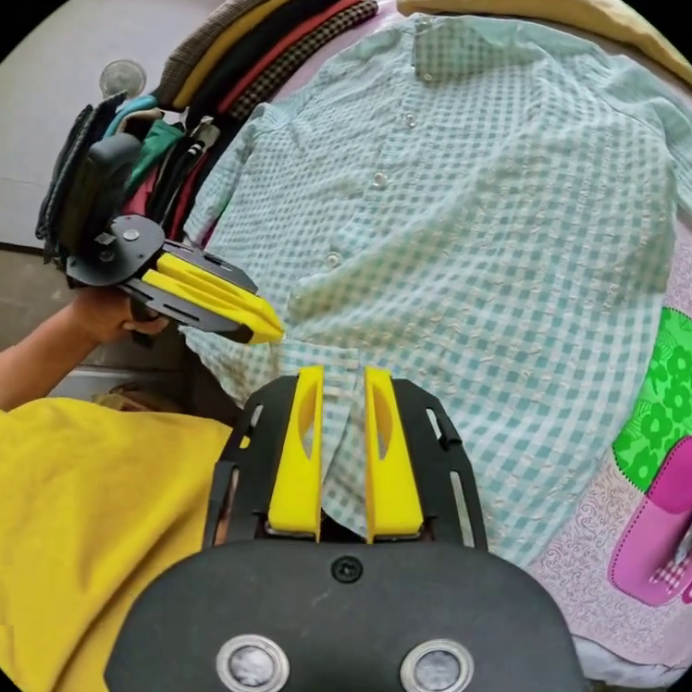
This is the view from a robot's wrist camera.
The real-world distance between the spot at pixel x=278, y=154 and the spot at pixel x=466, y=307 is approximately forty-three centimetres.
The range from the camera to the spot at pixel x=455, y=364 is nineteen centimetres.
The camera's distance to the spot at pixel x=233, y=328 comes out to sixteen centimetres.
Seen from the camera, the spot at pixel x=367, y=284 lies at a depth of twenty-five centimetres.
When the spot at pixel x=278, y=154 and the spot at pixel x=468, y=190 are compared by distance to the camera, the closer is the spot at pixel x=468, y=190.
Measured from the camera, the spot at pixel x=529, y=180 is seventeen centimetres away.
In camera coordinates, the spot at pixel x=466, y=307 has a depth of nineteen centimetres.
